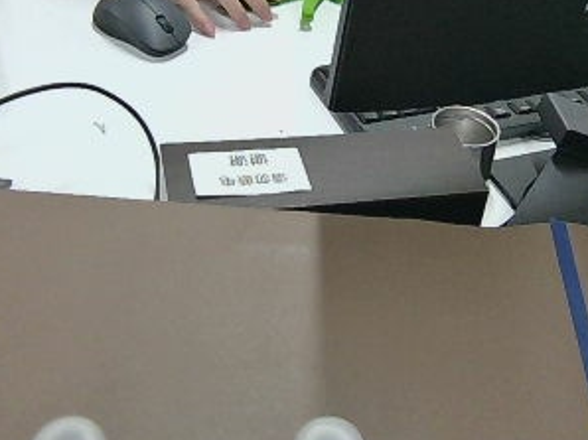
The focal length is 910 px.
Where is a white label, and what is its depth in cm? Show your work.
Pixel: (220, 172)
Edge pixels: (193, 175), (305, 169)
Size in pixels = sqrt((305 - 193)^2 + (175 - 169)^2) = 112 px
Actual size: about 7.9 cm
Distance = focal length * actual size / size in pixels = 910 * 7.9 / 112 = 64.2 cm
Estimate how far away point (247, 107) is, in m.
0.82
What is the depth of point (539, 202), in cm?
69.5
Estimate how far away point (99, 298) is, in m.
0.48
